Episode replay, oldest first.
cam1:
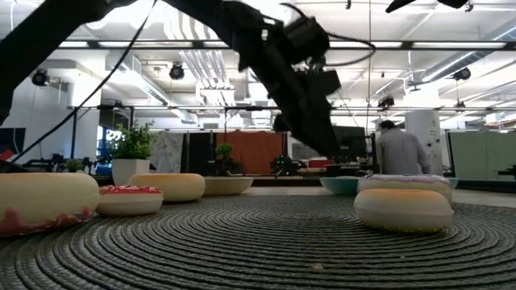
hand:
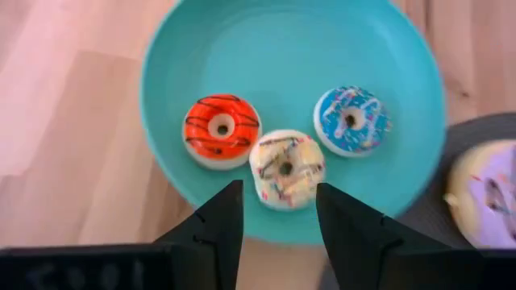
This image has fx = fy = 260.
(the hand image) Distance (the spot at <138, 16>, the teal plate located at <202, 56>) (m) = 0.06
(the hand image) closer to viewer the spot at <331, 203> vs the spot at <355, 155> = spot at <331, 203>
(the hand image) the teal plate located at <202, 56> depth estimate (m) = 0.20
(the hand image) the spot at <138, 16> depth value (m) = 0.21
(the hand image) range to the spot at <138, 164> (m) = 0.18
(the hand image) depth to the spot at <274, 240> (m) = 0.15
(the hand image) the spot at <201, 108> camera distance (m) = 0.16
